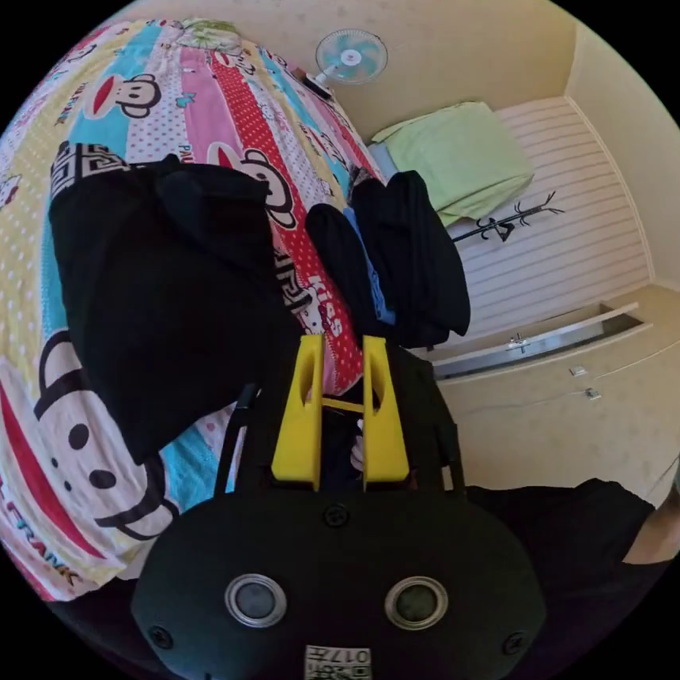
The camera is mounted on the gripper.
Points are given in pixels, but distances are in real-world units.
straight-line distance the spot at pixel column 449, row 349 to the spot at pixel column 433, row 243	225.3 centimeters.
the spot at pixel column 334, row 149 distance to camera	67.7 centimeters.
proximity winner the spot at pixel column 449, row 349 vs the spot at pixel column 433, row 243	The spot at pixel column 433, row 243.
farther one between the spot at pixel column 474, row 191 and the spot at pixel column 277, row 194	The spot at pixel column 474, row 191.
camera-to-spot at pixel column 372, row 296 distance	42.9 centimeters.
